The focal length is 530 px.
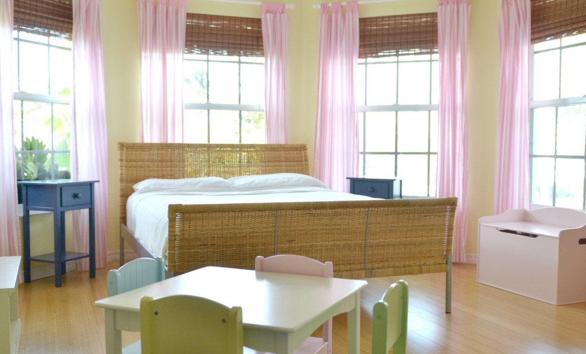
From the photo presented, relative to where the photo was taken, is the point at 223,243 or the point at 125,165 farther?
the point at 125,165

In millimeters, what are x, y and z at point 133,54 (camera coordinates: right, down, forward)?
(-1614, -1239, 5375)

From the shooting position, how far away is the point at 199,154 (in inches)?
210

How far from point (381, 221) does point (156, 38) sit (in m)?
3.16

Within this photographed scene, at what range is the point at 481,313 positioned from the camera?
12.1 ft

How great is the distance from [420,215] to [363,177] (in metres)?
2.11

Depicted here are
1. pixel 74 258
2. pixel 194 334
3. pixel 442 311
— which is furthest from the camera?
pixel 74 258

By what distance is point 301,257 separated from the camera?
7.36 feet

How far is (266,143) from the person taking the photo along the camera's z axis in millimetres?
5707

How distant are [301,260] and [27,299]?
2.70 m

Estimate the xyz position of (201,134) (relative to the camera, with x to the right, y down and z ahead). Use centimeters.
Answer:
(-99, -46, 576)

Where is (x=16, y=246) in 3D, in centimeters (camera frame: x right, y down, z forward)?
(-223, 56, 429)

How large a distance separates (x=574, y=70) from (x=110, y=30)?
4346 millimetres

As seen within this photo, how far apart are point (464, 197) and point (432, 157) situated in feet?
2.00

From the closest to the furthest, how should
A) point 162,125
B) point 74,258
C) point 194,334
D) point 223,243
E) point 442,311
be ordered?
point 194,334 → point 223,243 → point 442,311 → point 74,258 → point 162,125

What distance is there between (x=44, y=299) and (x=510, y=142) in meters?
4.17

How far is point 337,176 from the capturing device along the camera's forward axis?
5.70 m

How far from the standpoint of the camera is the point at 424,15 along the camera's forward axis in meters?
5.52

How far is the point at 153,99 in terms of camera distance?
5250mm

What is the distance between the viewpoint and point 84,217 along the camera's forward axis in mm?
4906

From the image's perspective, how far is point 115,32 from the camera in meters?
5.25

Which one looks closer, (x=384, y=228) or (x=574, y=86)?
(x=384, y=228)

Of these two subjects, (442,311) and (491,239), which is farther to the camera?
(491,239)
